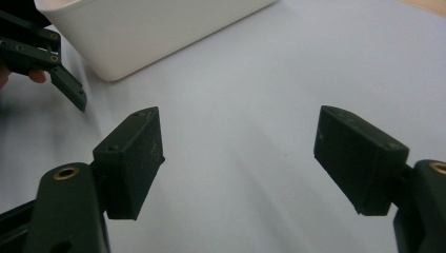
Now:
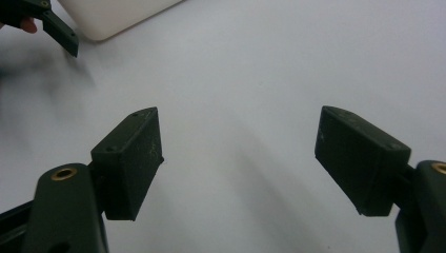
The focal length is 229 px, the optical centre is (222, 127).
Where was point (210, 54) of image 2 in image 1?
[231, 110]
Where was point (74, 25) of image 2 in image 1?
[86, 59]
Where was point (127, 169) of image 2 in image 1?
on the gripper
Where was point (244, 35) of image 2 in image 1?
[270, 89]
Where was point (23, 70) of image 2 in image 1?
[31, 108]
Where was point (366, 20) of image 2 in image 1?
[411, 82]
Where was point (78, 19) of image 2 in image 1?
[90, 63]
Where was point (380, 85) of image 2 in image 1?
hidden
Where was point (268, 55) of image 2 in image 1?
[297, 118]
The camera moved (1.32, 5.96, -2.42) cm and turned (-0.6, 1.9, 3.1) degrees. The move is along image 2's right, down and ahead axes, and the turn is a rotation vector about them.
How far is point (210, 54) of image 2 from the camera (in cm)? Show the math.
Match in image 1: (231, 110)
Lens distortion: small
Without the rotation = (231, 110) rotated by (0.6, -1.9, -3.1) degrees = (222, 107)
Disparity in y = 107 - 54 = 53 px
Pixels from centre = 107 - 127 = -20 px
Depth = (focal length · move down - pixels from centre · move ahead) / disparity = (229 · 5.96 - (-20) · (-2.42)) / 53 = (1364.84 - 48.4) / 53 = 1316.44 / 53 = 24.8 cm
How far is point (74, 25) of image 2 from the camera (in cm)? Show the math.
Match in image 1: (86, 59)
Lens distortion: small
Without the rotation = (86, 59) rotated by (0.6, -1.9, -3.1) degrees = (71, 63)
Disparity in y = 63 - 25 = 38 px
Pixels from centre = 63 - 127 = -64 px
Depth = (focal length · move down - pixels from centre · move ahead) / disparity = (229 · 5.96 - (-64) · (-2.42)) / 38 = (1364.84 - 154.88) / 38 = 1209.96 / 38 = 31.8 cm
